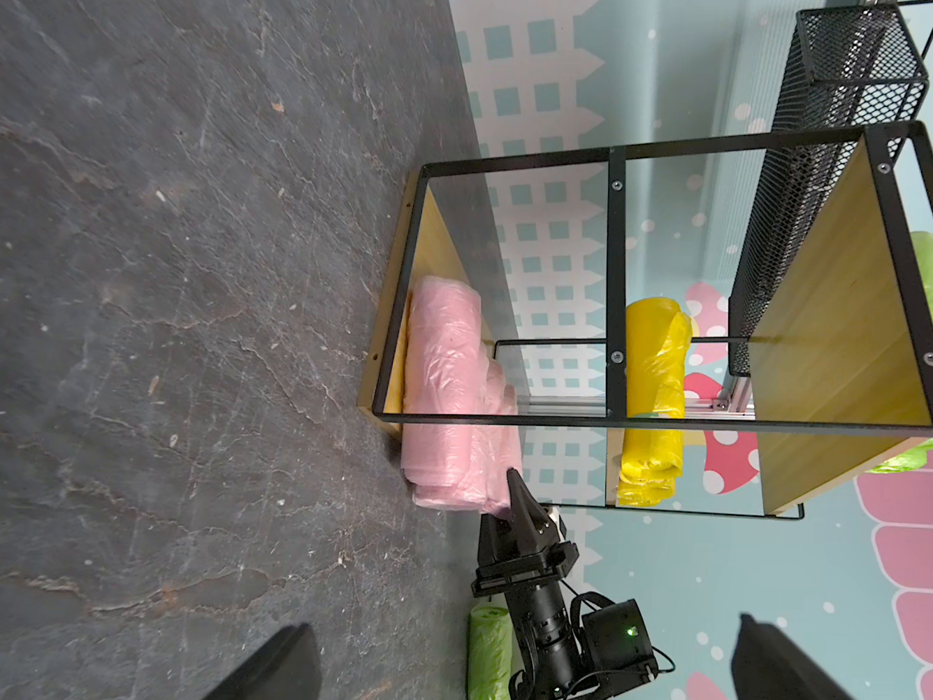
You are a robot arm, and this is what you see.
Between the yellow trash-bag roll seen at (655, 317) and the pale pink roll seen at (445, 352), which would max() with key set to pixel x return, the pale pink roll seen at (445, 352) or the yellow trash-bag roll seen at (655, 317)?
Answer: the yellow trash-bag roll
Which direction would be a mistaken instruction for sliding from the pale pink roll seen at (445, 352) over to the yellow trash-bag roll seen at (655, 317) in this image, right or left?
Answer: left
